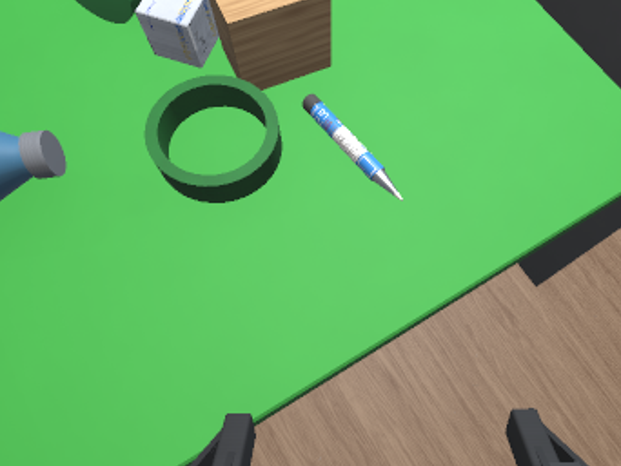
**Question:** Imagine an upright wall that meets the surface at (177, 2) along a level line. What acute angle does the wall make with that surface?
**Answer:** 90 degrees

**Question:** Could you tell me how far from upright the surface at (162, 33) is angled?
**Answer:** 0 degrees

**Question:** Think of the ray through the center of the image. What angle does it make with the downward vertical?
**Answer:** 24 degrees

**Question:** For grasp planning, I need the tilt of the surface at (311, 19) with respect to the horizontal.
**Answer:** 90 degrees

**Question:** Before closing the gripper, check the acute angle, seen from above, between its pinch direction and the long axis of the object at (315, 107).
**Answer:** 51 degrees

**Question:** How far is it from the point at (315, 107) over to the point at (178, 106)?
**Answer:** 10 cm

